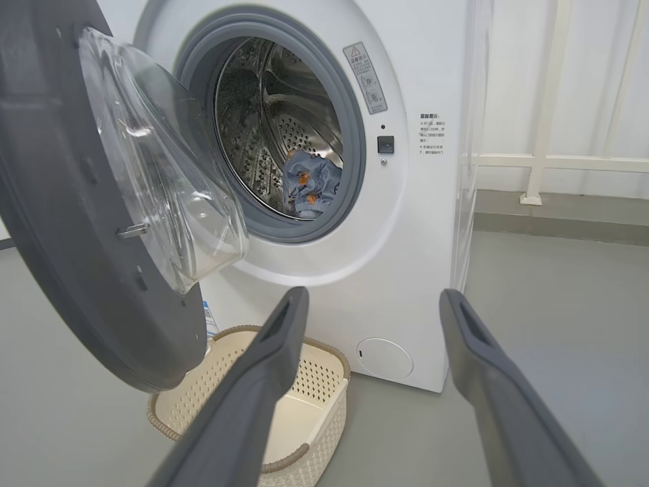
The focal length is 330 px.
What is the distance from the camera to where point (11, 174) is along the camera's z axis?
0.18 meters

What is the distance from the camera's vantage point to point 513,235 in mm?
1011

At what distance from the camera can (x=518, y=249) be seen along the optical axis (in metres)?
0.93

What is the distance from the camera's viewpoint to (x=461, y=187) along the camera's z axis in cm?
41.1

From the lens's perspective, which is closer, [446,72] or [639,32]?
[446,72]

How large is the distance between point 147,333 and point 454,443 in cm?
47.2

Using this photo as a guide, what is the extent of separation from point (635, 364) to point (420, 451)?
43.8cm

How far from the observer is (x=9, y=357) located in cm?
88.1

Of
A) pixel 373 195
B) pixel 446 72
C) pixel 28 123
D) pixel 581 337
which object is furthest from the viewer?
pixel 581 337

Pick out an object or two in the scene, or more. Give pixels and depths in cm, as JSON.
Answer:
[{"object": "grey-blue seal", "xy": [353, 135], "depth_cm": 43.1}, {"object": "white panelled wall", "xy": [607, 87], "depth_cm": 83.7}, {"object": "perforated steel drum", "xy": [269, 128], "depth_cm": 65.9}]

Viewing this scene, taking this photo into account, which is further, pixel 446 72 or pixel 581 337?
pixel 581 337

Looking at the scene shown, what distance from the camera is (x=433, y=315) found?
482 millimetres

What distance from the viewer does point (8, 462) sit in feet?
1.97

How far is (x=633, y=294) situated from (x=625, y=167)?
412mm

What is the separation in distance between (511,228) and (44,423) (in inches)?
48.28

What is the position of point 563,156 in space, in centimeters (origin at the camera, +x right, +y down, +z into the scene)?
(72.7, -26.6, 93.7)

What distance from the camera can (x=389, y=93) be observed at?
384 millimetres

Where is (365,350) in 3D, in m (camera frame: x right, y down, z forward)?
(0.073, 0.186, 0.584)
